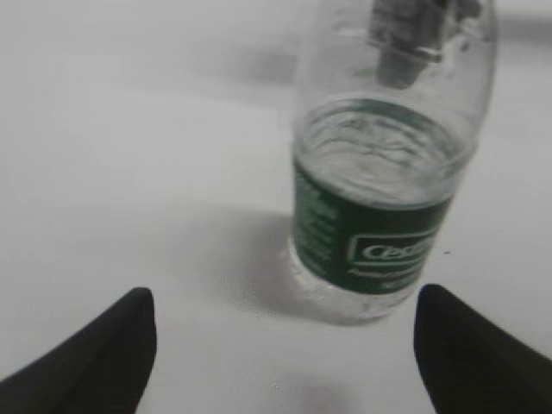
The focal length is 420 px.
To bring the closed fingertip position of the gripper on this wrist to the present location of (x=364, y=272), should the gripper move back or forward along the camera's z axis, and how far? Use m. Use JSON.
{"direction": "forward", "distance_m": 0.043}

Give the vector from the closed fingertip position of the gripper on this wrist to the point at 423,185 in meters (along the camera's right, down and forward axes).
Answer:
(0.046, -0.038, 0.020)

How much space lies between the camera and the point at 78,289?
0.657 ft

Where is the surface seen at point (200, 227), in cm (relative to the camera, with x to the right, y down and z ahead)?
(-4.0, 1.8, 22.6)

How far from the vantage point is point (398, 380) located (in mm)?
174

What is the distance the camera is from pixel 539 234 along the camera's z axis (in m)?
0.227

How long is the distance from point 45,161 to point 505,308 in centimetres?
26.3

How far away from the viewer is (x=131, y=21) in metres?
0.383

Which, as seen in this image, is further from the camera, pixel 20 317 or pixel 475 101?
pixel 475 101

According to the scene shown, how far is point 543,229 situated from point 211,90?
0.231 metres

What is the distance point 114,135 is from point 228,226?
4.26 inches

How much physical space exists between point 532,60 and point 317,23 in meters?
0.177

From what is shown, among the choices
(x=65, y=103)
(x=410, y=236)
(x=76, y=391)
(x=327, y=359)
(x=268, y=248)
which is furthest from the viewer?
(x=65, y=103)

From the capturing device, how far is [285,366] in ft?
0.583

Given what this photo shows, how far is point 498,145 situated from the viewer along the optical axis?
27.5cm

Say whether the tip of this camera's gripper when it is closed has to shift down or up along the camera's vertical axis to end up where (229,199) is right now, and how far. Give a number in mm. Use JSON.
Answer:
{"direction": "up", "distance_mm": 31}

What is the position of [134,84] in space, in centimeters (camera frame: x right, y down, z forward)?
(-10.5, -8.1, 31.7)

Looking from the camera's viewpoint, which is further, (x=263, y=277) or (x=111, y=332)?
(x=263, y=277)

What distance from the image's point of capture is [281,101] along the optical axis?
0.305 metres

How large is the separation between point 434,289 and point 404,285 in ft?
0.220

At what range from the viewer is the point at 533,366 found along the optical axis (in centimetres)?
7.8

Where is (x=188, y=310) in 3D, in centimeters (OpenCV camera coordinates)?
(-4.0, 5.3, 19.4)

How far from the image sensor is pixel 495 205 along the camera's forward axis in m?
0.240

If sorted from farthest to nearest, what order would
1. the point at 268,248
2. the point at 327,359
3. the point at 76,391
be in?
the point at 268,248
the point at 327,359
the point at 76,391

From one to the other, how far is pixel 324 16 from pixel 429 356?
0.334m

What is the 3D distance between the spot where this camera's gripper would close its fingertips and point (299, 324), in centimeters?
7.4

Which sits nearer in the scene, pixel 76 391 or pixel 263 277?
pixel 76 391
